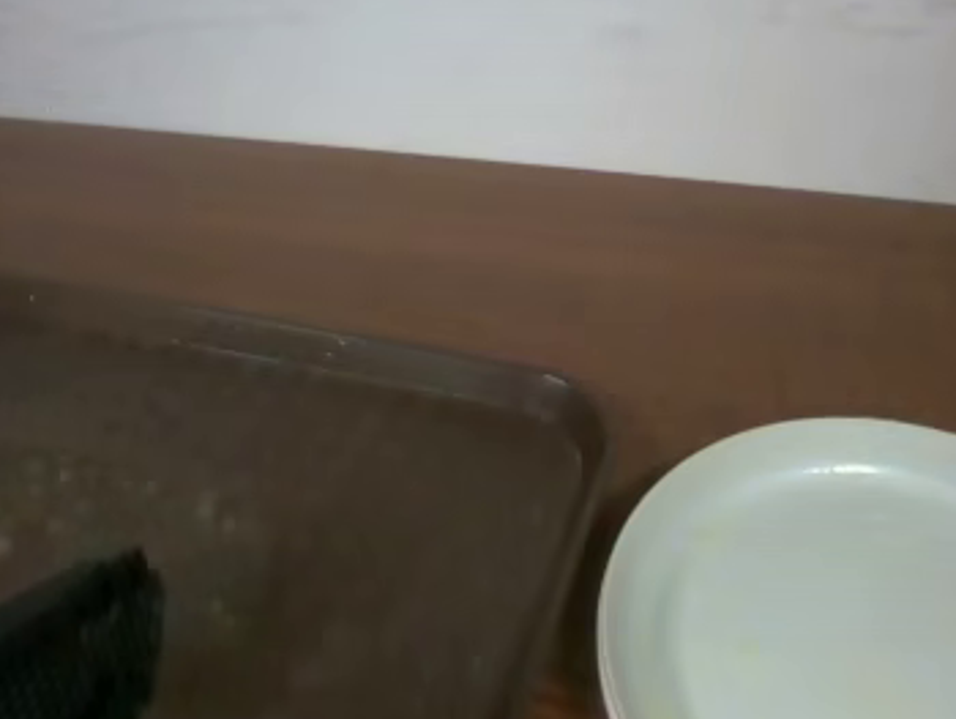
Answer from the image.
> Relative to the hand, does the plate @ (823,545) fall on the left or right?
right
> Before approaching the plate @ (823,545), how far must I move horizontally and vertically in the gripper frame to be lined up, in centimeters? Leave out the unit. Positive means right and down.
[8.7, 14.9]
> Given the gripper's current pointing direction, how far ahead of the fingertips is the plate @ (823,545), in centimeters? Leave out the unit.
17.5
